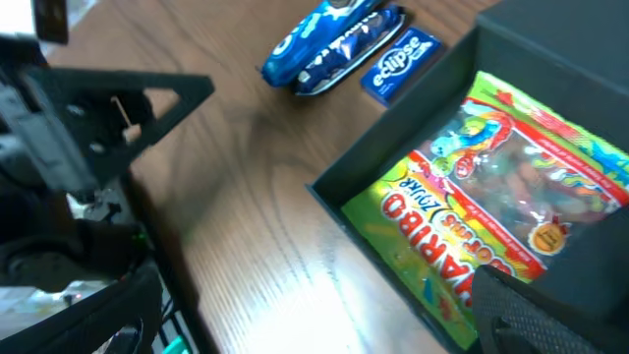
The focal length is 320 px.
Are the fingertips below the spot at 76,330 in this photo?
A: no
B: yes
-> A
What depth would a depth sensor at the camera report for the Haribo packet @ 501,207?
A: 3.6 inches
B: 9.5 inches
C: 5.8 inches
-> B
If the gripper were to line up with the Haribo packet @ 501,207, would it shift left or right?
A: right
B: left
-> A
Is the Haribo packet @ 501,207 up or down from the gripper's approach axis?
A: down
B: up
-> A
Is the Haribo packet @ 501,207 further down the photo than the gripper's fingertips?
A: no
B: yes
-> A
